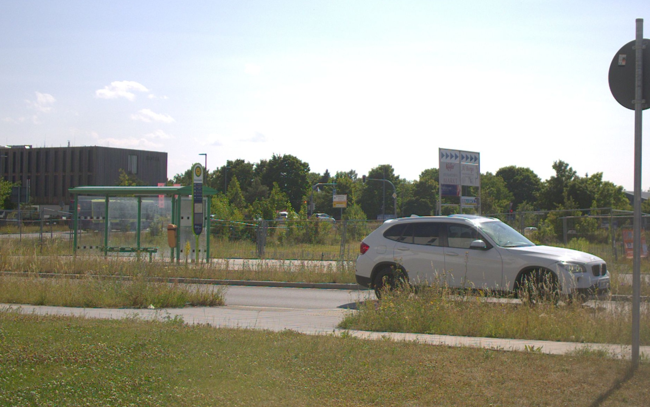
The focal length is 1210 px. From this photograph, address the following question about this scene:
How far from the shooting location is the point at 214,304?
67.1 feet

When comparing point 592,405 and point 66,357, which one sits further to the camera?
point 66,357

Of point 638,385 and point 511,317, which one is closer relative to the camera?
point 638,385

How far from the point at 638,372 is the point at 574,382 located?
62 cm

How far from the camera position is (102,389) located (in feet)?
28.0

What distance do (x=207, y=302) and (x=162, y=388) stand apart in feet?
38.8

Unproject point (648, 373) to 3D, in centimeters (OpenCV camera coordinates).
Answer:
(263, 137, 986)

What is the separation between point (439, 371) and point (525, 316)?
5.26m

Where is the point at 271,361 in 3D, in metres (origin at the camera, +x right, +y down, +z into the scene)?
(-0.45, 1.33, 10.28)

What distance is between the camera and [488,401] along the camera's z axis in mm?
8670

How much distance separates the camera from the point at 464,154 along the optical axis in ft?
107

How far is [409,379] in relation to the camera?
952cm

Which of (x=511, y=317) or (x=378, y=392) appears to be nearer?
(x=378, y=392)

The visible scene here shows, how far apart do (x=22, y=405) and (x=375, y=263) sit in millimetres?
13639

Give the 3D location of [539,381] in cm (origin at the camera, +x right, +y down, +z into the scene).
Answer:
(171, 141, 967)

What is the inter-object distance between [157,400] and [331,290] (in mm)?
16553

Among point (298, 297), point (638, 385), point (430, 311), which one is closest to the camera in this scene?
point (638, 385)

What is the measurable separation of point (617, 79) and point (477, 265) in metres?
10.3

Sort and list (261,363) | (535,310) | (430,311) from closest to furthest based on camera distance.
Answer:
(261,363) → (535,310) → (430,311)

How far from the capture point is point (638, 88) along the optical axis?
33.2 feet

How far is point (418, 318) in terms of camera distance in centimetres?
1580

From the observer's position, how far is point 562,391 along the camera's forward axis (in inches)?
366

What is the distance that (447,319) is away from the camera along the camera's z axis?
15.6 meters
